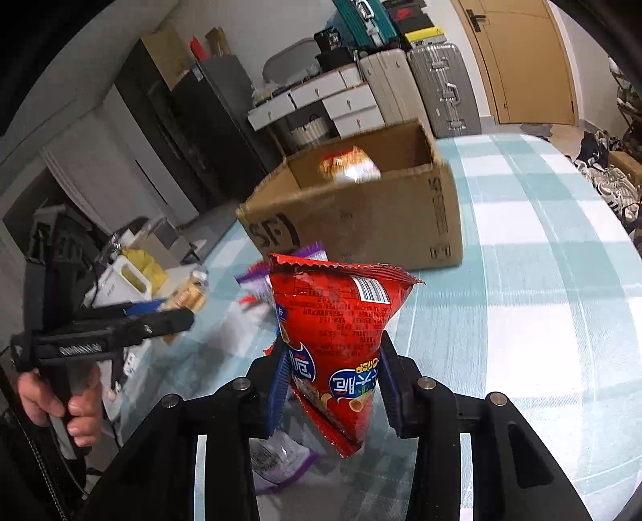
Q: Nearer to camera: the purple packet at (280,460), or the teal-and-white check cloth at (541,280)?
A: The purple packet
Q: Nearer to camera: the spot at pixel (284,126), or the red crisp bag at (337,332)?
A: The red crisp bag at (337,332)
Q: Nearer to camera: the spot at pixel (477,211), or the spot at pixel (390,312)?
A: The spot at pixel (390,312)
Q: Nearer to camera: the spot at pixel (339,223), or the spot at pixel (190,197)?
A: The spot at pixel (339,223)
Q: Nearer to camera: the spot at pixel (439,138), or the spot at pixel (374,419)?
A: The spot at pixel (374,419)
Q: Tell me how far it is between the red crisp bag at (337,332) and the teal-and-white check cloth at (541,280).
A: Approx. 8.1 inches
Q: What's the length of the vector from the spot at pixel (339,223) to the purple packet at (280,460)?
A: Approx. 7.7 inches
